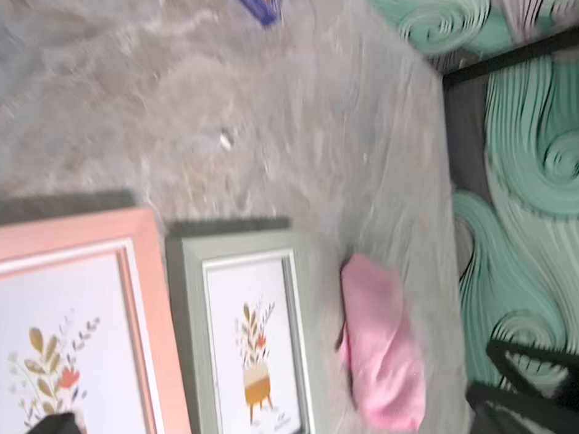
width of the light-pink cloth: 0.085 m.
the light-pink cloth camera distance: 0.437 m.
